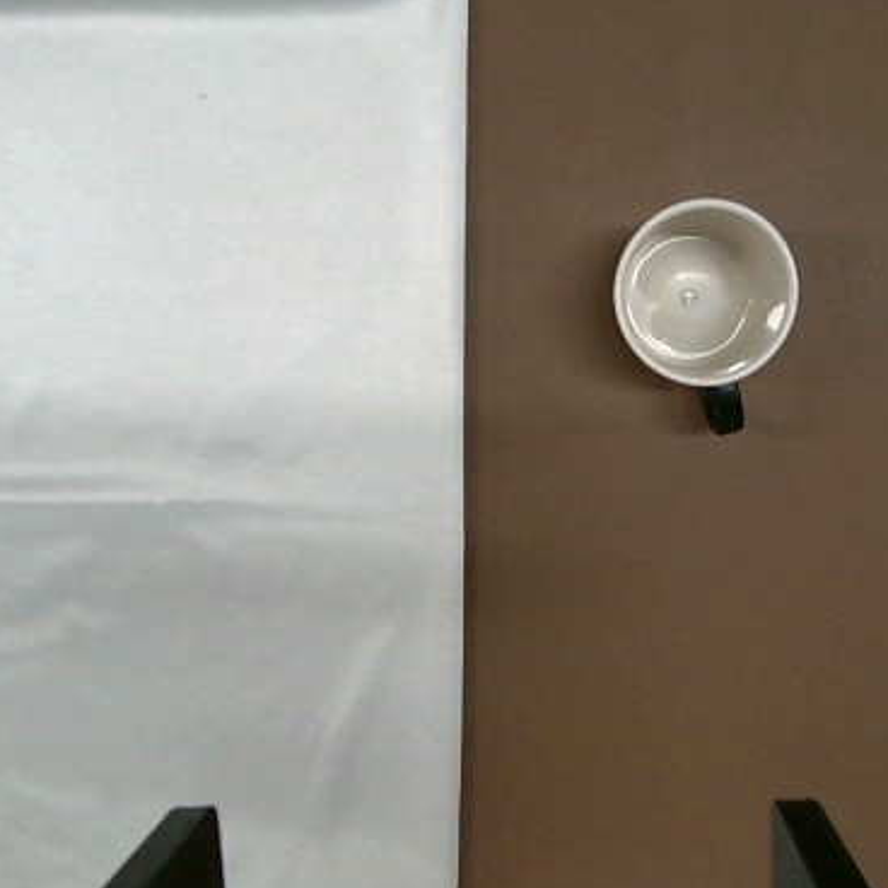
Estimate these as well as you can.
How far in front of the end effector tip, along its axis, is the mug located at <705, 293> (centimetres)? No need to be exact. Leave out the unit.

41

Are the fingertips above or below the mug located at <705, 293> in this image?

below

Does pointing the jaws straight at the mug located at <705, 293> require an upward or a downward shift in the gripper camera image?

up

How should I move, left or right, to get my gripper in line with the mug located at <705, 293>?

right

